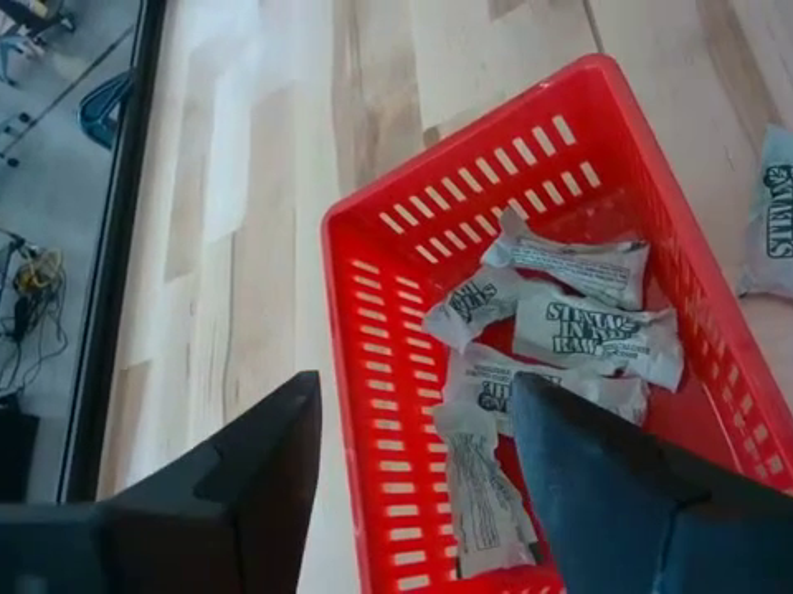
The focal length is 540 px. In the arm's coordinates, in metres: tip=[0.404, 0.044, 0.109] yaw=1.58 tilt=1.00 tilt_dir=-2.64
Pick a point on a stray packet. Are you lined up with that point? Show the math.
Stray packet: at (788, 271)
Spot straight below the gripper: (575, 468)
Gap right in the picture ≈ 0.073 m
Gap up in the picture ≈ 0.044 m
Picture right, in the arm's axes = (cos(yaw), sin(yaw)) = (cos(1.58), sin(1.58)) = (-0.009, 1.000)
Picture up, in the arm's axes = (-sin(yaw), cos(yaw)) = (-1.000, -0.009)
Move = gap right × picture right + gap up × picture up = 0.073 × (-0.009, 1.000) + 0.044 × (-1.000, -0.009) = (-0.045, 0.073) m
Goal = tip + move = (0.404, 0.044) + (-0.045, 0.073) = (0.359, 0.117) m
Distance to move = √((-0.045)² + 0.073²) = 0.086 m
Lined up (within 0.02 m)? 0.086 ≥ 0.02, so no
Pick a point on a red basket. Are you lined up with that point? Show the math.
Red basket: at (557, 157)
Spot straight below the gripper: (575, 468)
Gap right in the picture ≈ 0.025 m (measured in the arm's xy plane; from this camera angle, the point appears left of the landing spot)
Gap up in the picture ≈ 0.095 m
Picture right, in the arm's axes = (cos(yaw), sin(yaw)) = (cos(1.58), sin(1.58)) = (-0.009, 1.000)
Picture up, in the arm's axes = (-sin(yaw), cos(yaw)) = (-1.000, -0.009)
Move = gap right × picture right + gap up × picture up = 0.025 × (-0.009, 1.000) + 0.095 × (-1.000, -0.009) = (-0.095, 0.024) m
Goal = tip + move = (0.404, 0.044) + (-0.095, 0.024) = (0.309, 0.068) m
Distance to move = √((-0.095)² + 0.024²) = 0.098 m
Lined up (within 0.02 m)? 0.098 ≥ 0.02, so no
